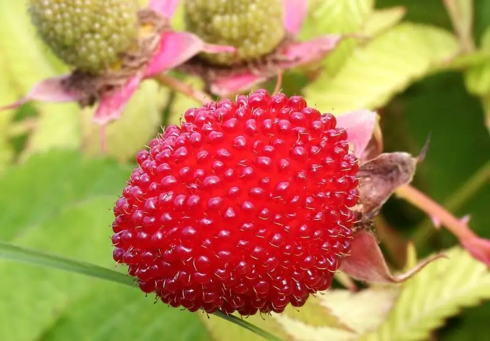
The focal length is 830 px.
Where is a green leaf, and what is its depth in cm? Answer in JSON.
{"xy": [383, 67], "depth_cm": 9.5}
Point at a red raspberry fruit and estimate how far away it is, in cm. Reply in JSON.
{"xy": [239, 207], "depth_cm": 6.6}
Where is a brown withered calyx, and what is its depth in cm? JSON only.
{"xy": [381, 183], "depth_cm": 7.5}
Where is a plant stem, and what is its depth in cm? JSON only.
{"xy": [433, 210], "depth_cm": 8.5}
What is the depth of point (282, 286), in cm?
6.8
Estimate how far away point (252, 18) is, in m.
0.09
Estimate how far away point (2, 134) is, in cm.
12.5
